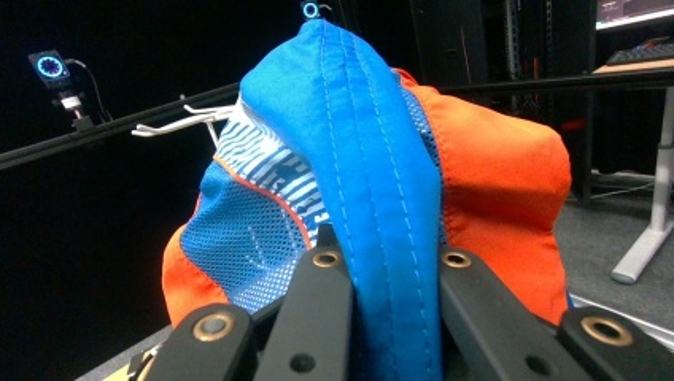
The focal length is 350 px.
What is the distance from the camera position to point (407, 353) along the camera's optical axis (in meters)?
0.069

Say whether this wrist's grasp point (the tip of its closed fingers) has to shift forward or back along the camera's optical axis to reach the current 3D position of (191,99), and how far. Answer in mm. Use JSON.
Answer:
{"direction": "forward", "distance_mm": 1073}

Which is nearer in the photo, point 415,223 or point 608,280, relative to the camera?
point 415,223

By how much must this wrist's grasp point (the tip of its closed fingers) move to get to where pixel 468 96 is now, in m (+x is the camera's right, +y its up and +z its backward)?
(0.461, 0.346, -1.105)

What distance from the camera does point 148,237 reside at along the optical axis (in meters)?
1.248

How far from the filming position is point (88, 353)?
121.4 centimetres

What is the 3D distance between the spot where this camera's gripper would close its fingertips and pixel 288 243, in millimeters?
29

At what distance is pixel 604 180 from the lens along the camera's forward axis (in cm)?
179.4

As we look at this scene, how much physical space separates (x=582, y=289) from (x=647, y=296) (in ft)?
0.592

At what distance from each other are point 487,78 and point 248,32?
1.055 metres

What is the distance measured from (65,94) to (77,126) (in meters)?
0.100

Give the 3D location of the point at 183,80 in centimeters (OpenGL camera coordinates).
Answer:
(-55.0, 40.4, -124.4)

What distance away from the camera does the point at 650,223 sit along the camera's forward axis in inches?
55.66

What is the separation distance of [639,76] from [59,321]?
184.5cm

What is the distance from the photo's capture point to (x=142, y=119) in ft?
3.645

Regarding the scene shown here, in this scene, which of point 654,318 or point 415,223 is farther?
point 654,318

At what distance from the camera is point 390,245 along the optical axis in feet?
0.241

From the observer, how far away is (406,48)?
1.962 m

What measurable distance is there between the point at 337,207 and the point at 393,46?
6.664ft

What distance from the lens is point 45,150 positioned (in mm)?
981

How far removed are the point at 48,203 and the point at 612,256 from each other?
2.042 metres

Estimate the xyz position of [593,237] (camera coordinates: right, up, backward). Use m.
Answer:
(1.140, -0.203, -1.511)

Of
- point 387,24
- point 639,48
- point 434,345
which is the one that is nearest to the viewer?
point 434,345

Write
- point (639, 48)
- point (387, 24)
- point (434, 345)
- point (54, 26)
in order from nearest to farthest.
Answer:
point (434, 345)
point (54, 26)
point (639, 48)
point (387, 24)

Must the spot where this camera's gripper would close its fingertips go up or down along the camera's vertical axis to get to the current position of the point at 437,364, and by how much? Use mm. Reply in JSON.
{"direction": "down", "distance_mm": 26}

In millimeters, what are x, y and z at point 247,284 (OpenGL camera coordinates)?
(-33, -35, -129)

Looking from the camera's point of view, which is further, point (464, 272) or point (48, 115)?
point (48, 115)
